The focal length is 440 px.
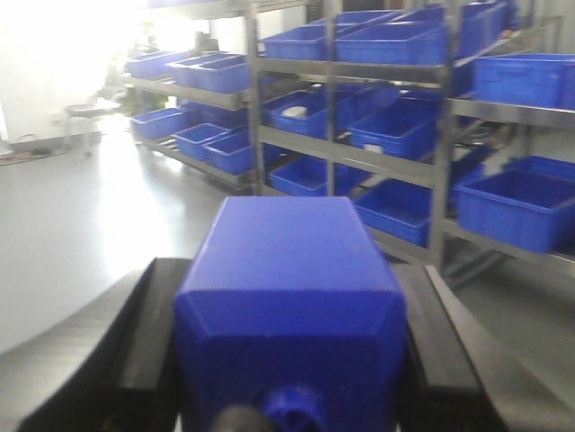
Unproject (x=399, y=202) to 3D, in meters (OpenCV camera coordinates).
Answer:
(0.599, 0.024, 2.208)

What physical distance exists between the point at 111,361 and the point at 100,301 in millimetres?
15

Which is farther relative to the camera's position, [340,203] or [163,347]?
[340,203]

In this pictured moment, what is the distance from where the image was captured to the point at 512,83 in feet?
4.663

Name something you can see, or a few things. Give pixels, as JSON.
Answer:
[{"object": "long metal shelving rack", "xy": [439, 162]}]

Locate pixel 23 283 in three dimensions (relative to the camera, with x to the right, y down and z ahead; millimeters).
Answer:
(-1198, 404, 2119)

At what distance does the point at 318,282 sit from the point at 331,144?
2067 mm

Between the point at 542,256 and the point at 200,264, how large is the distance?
1.749 meters

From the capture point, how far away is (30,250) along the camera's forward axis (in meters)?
2.519

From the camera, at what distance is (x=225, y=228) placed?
0.351ft

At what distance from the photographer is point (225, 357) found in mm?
75

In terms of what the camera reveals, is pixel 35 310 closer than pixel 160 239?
Yes

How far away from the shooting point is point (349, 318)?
0.247 feet

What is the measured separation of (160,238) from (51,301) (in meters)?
0.819

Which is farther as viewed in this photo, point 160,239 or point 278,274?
point 160,239

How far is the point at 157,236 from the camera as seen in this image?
2.812 metres

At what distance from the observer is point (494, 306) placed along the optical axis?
192.7 cm

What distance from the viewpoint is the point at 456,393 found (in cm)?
7.0
